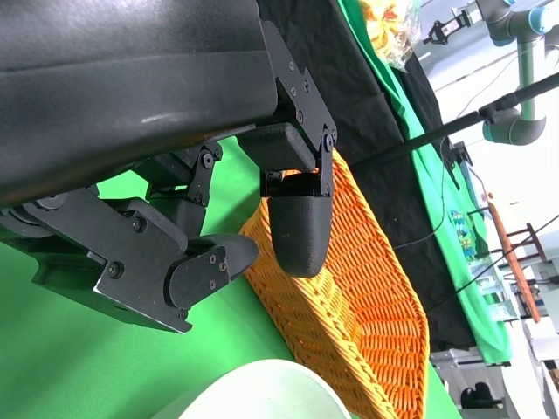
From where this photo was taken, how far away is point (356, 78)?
29.4in

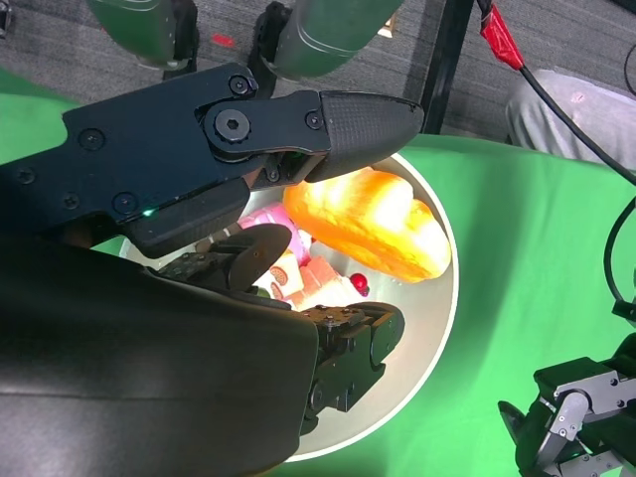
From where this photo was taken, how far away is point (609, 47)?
46.0in

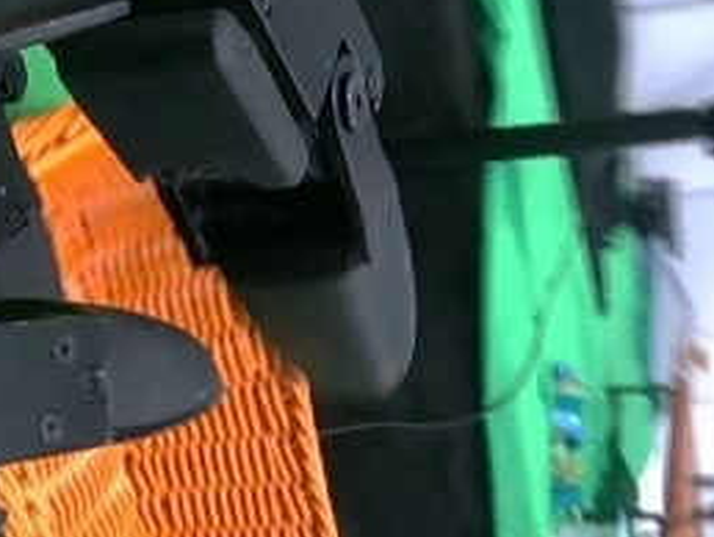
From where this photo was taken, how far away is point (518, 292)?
35.8in

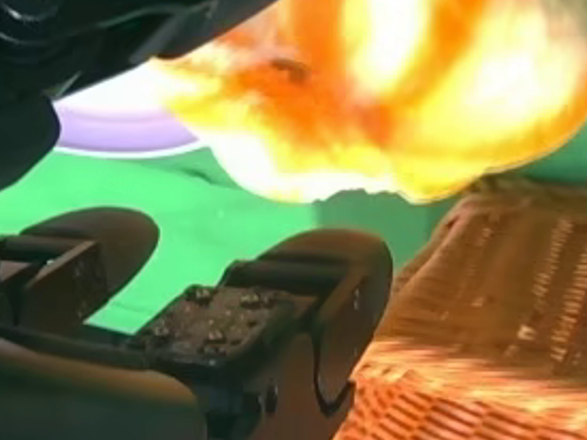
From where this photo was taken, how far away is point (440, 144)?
7.3in

